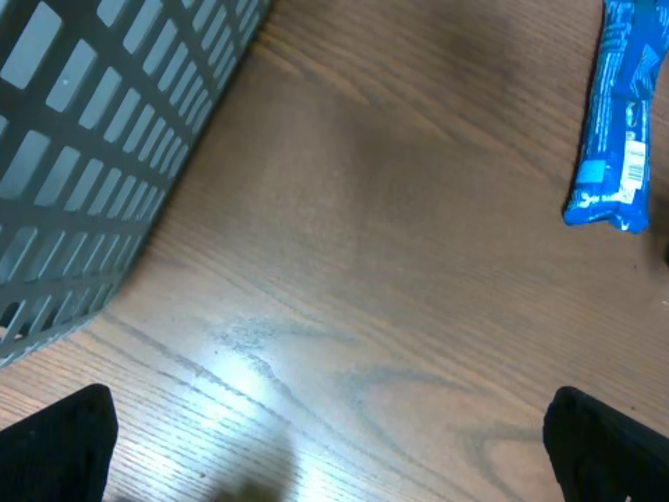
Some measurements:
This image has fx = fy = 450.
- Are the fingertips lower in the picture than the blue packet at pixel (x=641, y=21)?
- yes
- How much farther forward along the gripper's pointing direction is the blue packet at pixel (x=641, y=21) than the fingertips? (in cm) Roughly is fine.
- 33 centimetres
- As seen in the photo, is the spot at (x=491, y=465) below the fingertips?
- yes
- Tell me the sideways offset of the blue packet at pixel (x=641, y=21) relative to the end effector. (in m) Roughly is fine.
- 0.25 metres right
